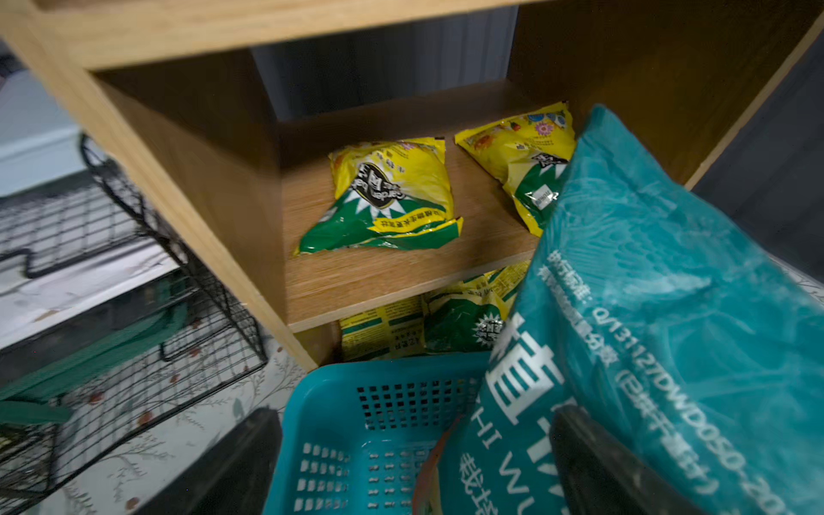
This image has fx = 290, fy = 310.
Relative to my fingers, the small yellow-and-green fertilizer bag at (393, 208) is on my left.
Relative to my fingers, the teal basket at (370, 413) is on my left.
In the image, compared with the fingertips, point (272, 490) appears lower.
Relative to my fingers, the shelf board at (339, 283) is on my left.
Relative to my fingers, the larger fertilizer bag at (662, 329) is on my right.
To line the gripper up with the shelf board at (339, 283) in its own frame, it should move 5 centimeters left and 2 centimeters down.
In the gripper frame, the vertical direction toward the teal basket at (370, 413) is down.
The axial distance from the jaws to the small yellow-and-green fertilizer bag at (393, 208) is 13 centimeters.
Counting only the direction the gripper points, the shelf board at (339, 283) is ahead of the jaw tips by 11 centimeters.
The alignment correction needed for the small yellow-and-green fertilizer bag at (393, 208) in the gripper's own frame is 1 centimeter to the left and 3 centimeters up.
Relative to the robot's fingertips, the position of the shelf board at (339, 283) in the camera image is higher.
